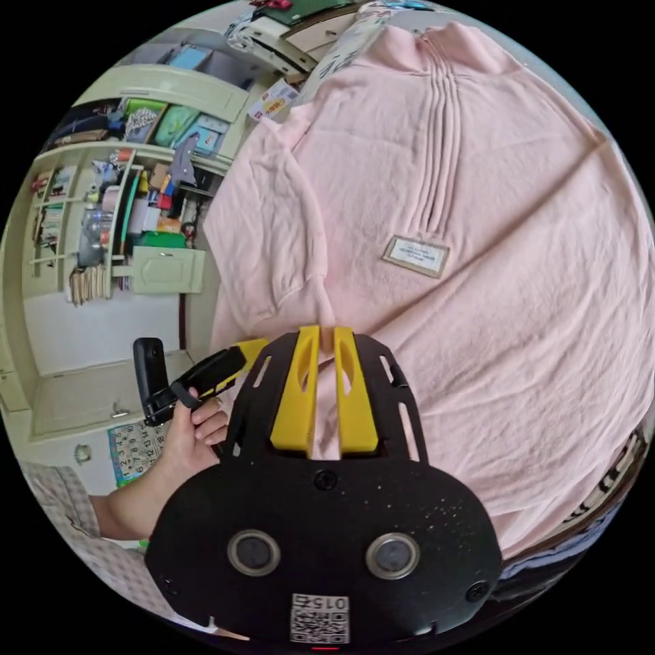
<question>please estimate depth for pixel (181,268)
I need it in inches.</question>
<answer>approx. 48.6 inches</answer>
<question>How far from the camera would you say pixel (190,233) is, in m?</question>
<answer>approx. 1.443 meters</answer>
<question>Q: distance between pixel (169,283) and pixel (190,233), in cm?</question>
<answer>approx. 61.6 centimeters</answer>
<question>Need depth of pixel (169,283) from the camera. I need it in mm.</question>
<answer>approx. 1206 millimeters</answer>
